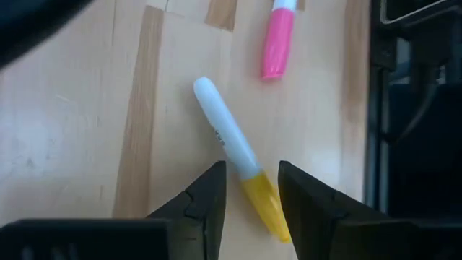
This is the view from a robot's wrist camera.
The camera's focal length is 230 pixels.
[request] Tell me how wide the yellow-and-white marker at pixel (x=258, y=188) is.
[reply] 1.0 cm
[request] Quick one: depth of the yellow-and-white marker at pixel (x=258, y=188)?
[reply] 10.7 cm
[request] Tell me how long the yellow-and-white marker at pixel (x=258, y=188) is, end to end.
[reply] 8.8 cm
